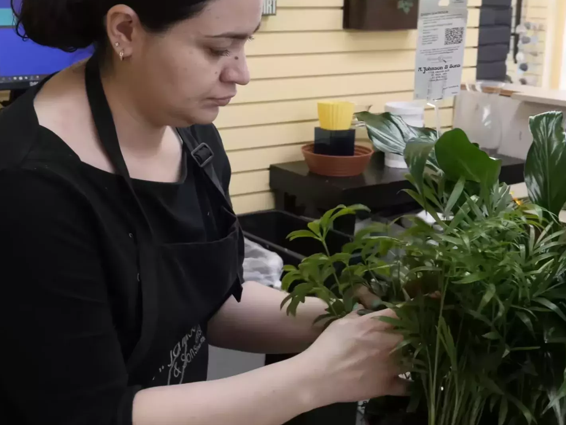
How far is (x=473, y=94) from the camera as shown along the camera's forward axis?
3726mm

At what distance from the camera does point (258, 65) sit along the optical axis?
311cm

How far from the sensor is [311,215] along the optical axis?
309 cm

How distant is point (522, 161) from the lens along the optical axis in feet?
11.2

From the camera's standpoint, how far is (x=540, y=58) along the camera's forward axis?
6.70 m

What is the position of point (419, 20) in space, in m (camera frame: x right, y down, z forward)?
(0.38, -0.53, 2.17)

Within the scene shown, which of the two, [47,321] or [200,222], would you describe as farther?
[200,222]

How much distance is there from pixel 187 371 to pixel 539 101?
2520 mm

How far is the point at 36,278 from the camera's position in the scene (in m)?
1.02

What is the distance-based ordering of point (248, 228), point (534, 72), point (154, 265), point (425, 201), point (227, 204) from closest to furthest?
point (425, 201) → point (154, 265) → point (227, 204) → point (248, 228) → point (534, 72)

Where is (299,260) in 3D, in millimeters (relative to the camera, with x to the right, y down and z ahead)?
(51, 153, 2473)

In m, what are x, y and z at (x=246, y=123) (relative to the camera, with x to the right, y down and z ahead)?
(-0.15, -0.36, 3.14)

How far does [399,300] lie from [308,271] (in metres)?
0.13

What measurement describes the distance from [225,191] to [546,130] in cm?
66

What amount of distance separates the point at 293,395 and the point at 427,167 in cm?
37

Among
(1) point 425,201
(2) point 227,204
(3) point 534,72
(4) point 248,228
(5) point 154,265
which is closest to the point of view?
(1) point 425,201

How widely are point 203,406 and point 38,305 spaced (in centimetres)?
27

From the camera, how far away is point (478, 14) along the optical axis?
3.85m

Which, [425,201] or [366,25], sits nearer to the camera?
[425,201]

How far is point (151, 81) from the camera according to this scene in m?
1.19

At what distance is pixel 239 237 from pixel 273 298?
0.44 ft

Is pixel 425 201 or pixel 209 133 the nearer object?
pixel 425 201

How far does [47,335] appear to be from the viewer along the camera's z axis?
1.02 metres
